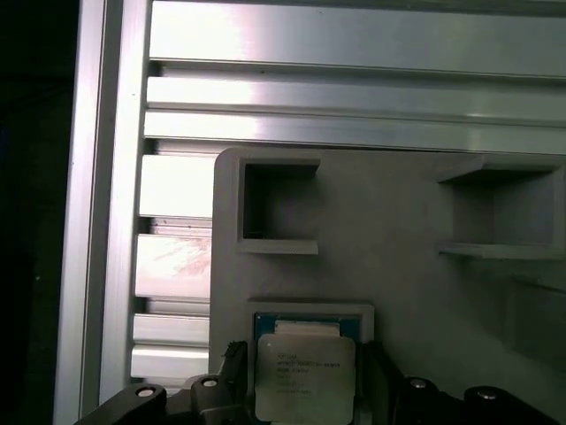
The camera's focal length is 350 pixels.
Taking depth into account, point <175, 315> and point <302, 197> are 87 mm apart.
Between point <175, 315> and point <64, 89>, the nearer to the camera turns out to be point <175, 315>.
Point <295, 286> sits 167 mm from the camera.
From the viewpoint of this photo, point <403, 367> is 166 mm away.
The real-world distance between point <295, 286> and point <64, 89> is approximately 1148 mm.
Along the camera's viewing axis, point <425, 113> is 177 mm out.
